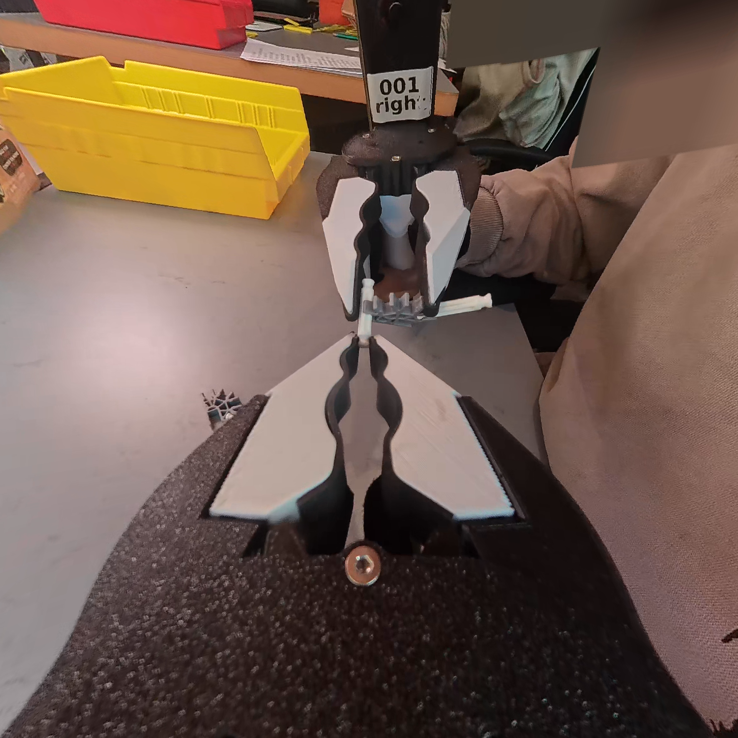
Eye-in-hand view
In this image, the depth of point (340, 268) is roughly 0.151 metres.
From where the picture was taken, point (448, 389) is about 0.100 metres away.
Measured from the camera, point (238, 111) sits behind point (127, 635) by 0.419 metres.
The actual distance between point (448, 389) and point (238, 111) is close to 0.583 metres.
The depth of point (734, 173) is 0.169 metres.
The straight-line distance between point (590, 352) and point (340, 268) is 0.191 metres.
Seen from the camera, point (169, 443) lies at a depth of 0.204 metres.
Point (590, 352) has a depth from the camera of 0.222 metres.
